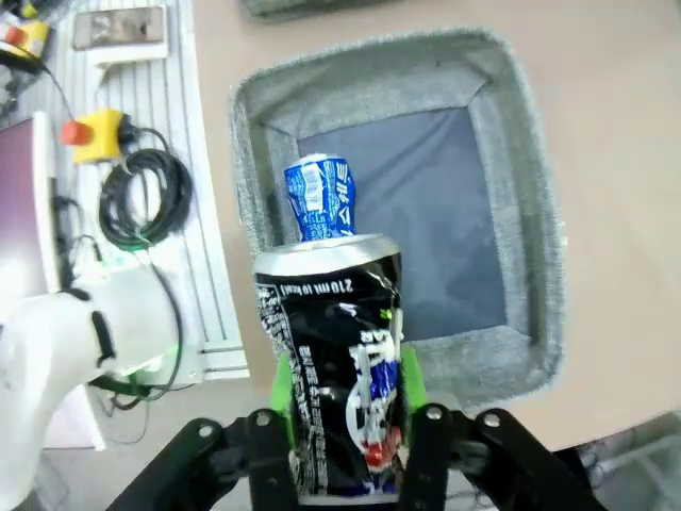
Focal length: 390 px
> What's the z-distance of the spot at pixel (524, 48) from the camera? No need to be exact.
Approx. 303 millimetres.
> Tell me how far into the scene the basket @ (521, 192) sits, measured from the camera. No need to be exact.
Approx. 300 millimetres.
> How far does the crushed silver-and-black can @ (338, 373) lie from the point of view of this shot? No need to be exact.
Approx. 112 millimetres.
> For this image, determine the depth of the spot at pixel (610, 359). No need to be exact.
Approx. 322 millimetres.
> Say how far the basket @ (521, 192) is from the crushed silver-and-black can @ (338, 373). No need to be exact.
Approx. 262 millimetres.
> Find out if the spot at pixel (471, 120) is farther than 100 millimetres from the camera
Yes.
